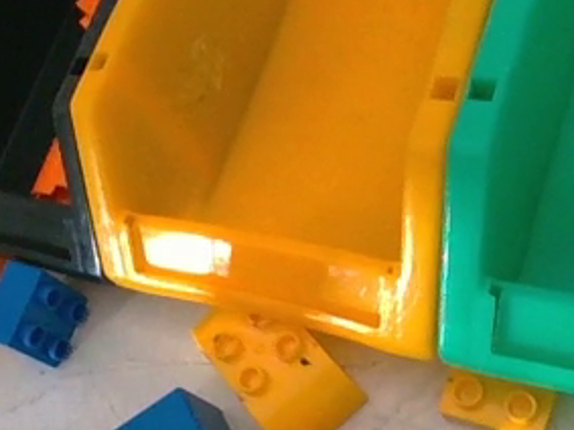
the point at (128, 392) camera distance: 0.29 m
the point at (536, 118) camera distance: 0.24 m
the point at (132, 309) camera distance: 0.31 m
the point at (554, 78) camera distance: 0.25 m
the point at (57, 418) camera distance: 0.30 m
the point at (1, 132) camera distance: 0.37 m
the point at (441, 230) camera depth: 0.21 m
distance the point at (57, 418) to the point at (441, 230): 0.17 m
